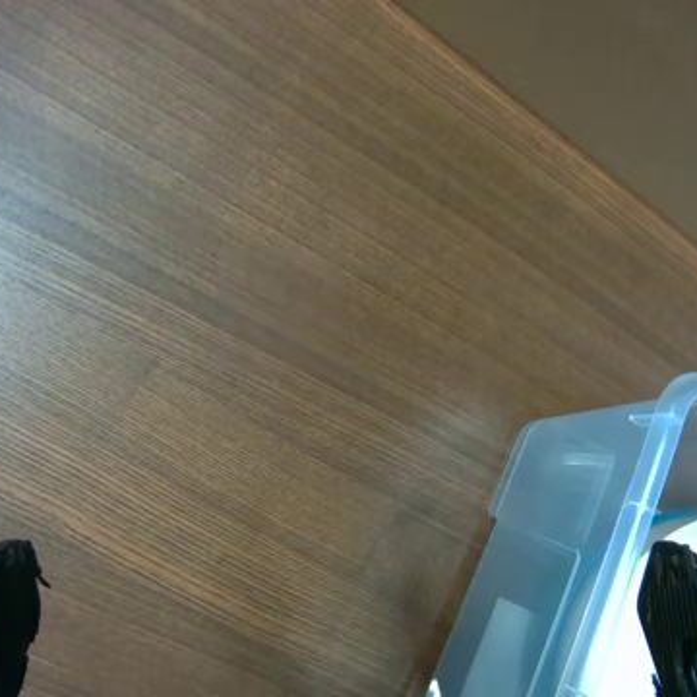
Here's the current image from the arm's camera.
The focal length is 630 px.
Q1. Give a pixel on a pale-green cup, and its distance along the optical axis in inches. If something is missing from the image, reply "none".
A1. none

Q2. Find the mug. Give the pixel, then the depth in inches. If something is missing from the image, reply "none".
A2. none

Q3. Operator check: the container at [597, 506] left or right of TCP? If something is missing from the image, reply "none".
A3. right

